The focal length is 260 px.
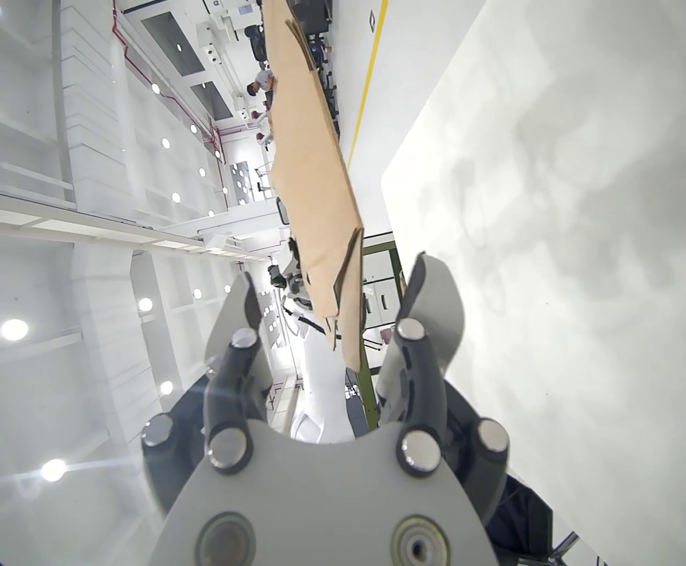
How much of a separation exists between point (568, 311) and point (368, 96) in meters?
2.683

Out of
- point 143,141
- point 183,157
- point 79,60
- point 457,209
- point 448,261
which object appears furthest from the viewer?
point 183,157

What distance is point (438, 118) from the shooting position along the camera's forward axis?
35.7 cm

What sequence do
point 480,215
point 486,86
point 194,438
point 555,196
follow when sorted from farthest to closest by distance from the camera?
point 480,215 → point 486,86 → point 555,196 → point 194,438

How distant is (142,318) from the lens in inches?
176.33

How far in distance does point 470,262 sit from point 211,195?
7777 mm

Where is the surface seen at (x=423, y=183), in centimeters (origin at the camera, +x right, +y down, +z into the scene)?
(15.4, -14.8, 45.0)

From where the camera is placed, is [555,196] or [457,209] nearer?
[555,196]

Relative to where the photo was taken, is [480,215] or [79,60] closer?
[480,215]

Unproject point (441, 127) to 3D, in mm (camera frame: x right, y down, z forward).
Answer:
(150, -199, 355)

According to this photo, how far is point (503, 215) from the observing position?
0.281 metres

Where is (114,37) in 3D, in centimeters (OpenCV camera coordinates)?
(-423.4, -434.2, 429.8)

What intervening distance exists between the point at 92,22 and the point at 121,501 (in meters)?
7.876

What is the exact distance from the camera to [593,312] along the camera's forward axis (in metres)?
0.199

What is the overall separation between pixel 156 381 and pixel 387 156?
5.200 meters

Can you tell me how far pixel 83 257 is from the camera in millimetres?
3628

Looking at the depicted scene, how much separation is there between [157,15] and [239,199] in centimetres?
421.3

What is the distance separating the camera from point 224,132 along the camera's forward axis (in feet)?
23.143

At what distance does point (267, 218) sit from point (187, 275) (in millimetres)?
2126

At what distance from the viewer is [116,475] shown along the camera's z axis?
10.795ft

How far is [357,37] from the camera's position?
7.454 ft

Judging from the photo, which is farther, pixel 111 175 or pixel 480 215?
pixel 111 175

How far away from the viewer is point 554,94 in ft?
0.609
